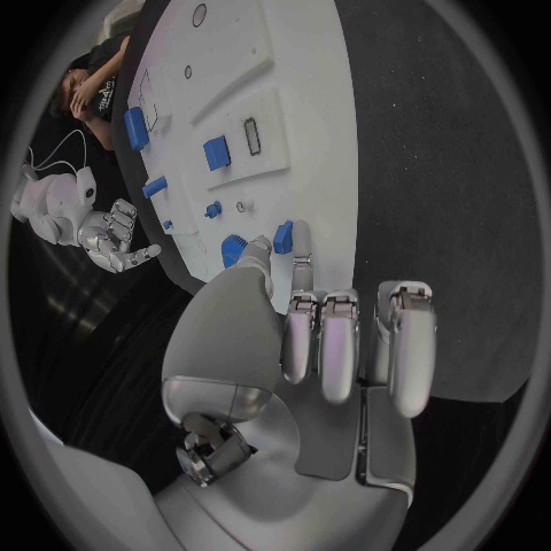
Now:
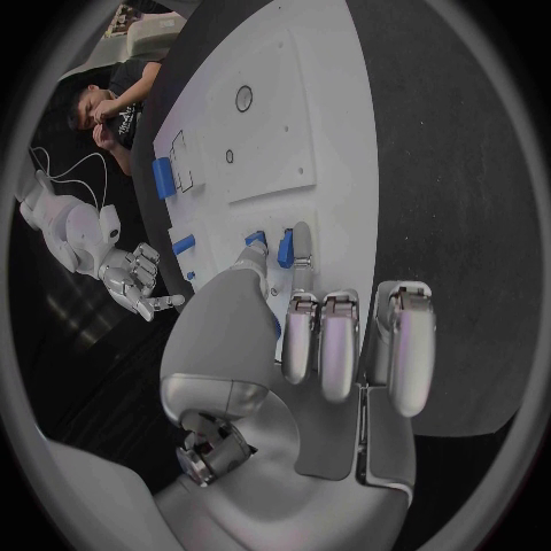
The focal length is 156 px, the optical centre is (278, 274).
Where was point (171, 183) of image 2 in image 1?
[143, 131]
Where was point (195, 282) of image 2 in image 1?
[174, 232]
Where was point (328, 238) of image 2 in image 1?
[296, 119]
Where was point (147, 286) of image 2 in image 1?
[124, 241]
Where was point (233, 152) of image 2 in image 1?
[191, 66]
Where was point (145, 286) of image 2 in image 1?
[122, 241]
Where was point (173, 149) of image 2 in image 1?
[142, 94]
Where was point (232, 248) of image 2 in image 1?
[199, 174]
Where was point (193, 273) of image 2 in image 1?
[170, 222]
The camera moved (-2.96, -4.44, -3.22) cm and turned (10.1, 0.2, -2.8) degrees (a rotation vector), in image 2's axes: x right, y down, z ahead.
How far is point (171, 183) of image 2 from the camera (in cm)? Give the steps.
Match in image 1: (143, 131)
Lens distortion: too large to triangulate
Estimated depth ≈ 22.3 cm
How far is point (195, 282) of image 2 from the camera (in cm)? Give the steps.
Match in image 1: (174, 232)
Lens distortion: too large to triangulate
Estimated depth ≈ 30.5 cm
